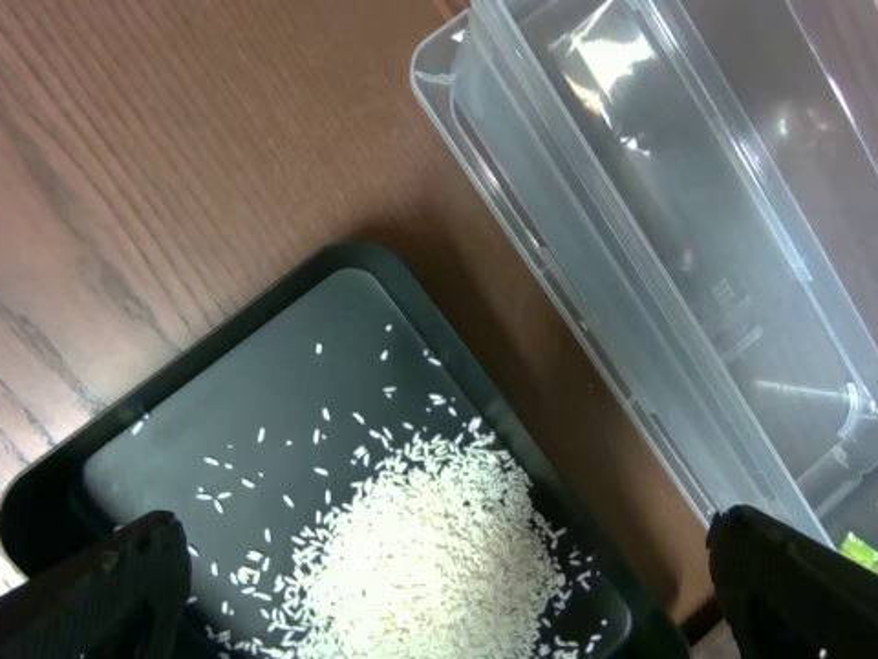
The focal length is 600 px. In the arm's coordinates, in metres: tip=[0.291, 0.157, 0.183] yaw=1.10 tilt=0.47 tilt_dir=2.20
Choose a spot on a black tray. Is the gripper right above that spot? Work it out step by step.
Black tray: at (350, 304)
Going straight down, the gripper lands at: (350, 387)
Error right in the picture ≈ -0.001 m
Error up in the picture ≈ 0.039 m
Picture right, in the arm's axes = (cos(yaw), sin(yaw)) = (cos(1.10), sin(1.10)) = (0.454, 0.891)
Picture up, in the arm's axes = (-sin(yaw), cos(yaw)) = (-0.891, 0.454)
Move = error right × picture right + error up × picture up = -0.001 × (0.454, 0.891) + 0.039 × (-0.891, 0.454) = (-0.035, 0.017) m
Target = tip + move = (0.291, 0.157) + (-0.035, 0.017) = (0.256, 0.174) m
Distance to move = √((-0.035)² + 0.017²) = 0.039 m
Lined up (within 0.02 m)? 0.039 ≥ 0.02, so no
